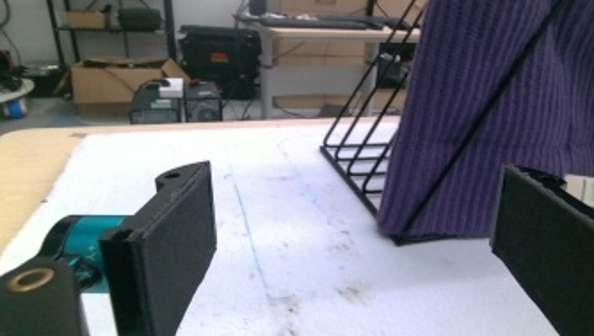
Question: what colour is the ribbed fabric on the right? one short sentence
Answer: The ribbed fabric is purple.

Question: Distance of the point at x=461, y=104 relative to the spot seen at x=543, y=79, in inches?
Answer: roughly 2.1 in

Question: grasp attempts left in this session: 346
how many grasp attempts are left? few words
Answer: 346 grasp attempts

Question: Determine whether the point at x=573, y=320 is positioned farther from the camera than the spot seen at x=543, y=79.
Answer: nope

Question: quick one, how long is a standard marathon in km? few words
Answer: About 42.2 km

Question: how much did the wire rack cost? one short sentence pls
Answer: I can't tell what the rack cost from a photo.

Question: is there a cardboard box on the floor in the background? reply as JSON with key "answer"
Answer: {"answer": "yes"}

